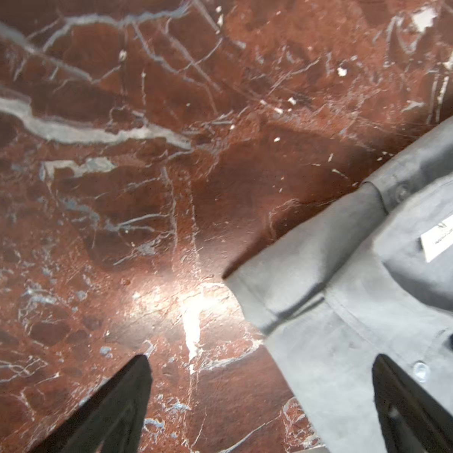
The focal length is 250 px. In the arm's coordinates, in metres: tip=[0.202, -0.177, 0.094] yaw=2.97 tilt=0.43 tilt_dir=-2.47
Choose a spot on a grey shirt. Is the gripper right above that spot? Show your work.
Grey shirt: pixel (347, 323)
Spot straight below the gripper: (222, 284)
Error right in the picture ≈ 0.078 m
Error up in the picture ≈ -0.023 m
Picture right, in the arm's axes = (cos(yaw), sin(yaw)) = (cos(2.97), sin(2.97)) = (-0.985, 0.171)
Picture up, in the arm's axes = (-sin(yaw), cos(yaw)) = (-0.171, -0.985)
Move = error right × picture right + error up × picture up = 0.078 × (-0.985, 0.171) + (-0.023) × (-0.171, -0.985) = (-0.073, 0.036) m
Goal = tip + move = (0.202, -0.177) + (-0.073, 0.036) = (0.129, -0.141) m
Distance to move = √((-0.073)² + 0.036²) = 0.081 m
Lined up (within 0.02 m)? 0.081 ≥ 0.02, so no
